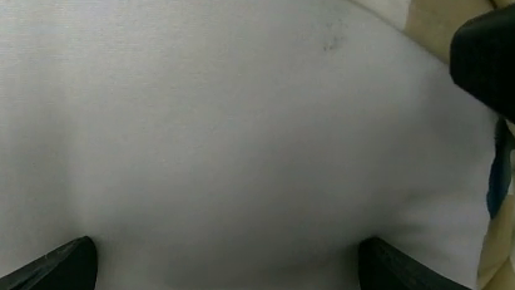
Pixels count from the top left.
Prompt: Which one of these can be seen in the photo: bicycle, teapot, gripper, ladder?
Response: Gripper

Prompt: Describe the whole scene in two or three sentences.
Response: A plain, pale grey surface fills most of the view, with a faint dark smudge near the top. Two dark gripper tips reach in from the bottom corners. Along the right side are a black object, some tan material and a bit of dark blue.

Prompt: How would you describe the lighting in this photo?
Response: Dim, with soft shadows

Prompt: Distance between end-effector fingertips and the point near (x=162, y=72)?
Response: approx. 2.2 inches

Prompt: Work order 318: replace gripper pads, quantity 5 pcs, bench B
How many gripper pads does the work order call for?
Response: 5 pcs

